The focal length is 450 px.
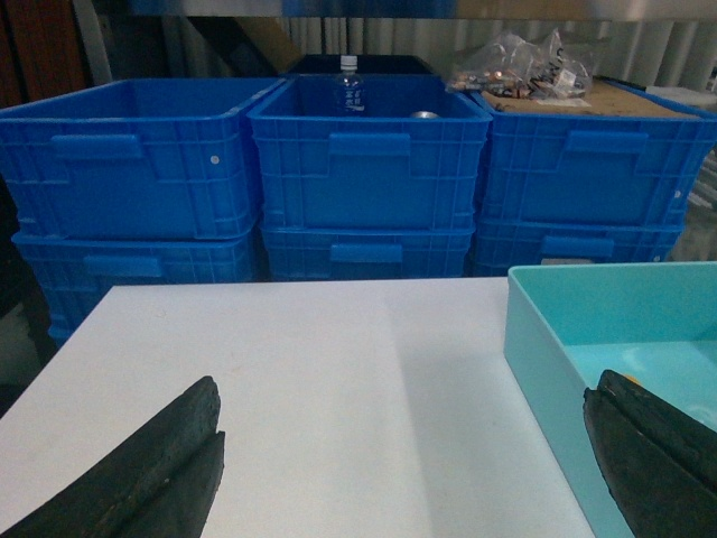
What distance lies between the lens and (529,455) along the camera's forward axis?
0.383 m

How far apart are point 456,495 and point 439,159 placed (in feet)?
1.360

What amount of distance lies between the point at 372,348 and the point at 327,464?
0.159m

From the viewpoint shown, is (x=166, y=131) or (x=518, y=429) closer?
(x=518, y=429)

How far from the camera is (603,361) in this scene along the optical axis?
0.483 m

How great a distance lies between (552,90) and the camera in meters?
0.784

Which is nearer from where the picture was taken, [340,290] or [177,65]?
[340,290]

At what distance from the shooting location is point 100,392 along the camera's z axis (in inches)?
17.53

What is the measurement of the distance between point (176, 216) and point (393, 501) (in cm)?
44.5

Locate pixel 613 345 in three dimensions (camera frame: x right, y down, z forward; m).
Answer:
(0.273, 0.073, 0.505)

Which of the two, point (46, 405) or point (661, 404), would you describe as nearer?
point (661, 404)

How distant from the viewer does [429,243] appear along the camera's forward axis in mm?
664

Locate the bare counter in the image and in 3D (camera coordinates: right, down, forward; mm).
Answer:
(336, 371), at (-34, 95, 474)

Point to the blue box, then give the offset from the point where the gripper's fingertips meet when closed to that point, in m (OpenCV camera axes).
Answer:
(539, 336), offset (0.138, 0.026, 0.289)

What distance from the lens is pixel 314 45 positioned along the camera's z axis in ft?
6.090

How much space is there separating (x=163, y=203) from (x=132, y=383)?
0.241 m

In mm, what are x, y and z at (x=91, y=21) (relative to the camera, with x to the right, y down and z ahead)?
(-509, -476, 825)

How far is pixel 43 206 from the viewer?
585mm

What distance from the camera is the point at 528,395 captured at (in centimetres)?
43.0
